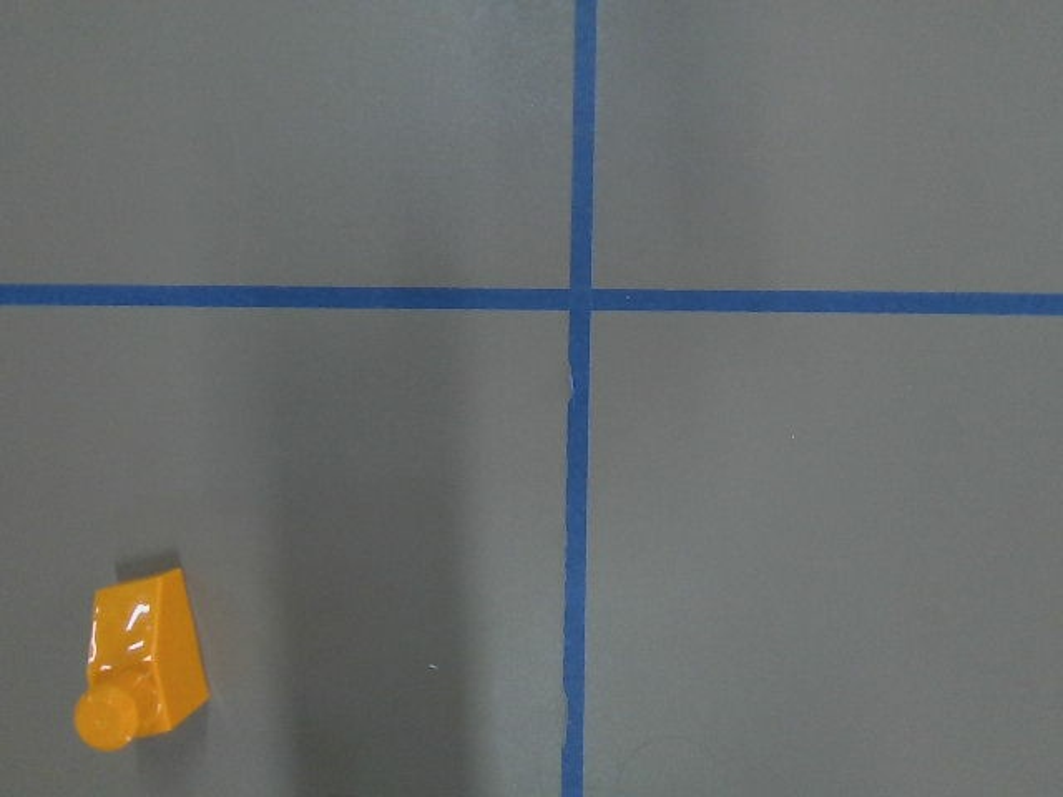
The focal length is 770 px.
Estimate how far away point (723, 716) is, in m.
0.356
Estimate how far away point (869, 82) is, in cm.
35.2
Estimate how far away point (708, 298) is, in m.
0.354
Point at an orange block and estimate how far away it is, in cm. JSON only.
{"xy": [145, 673], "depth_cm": 32.9}
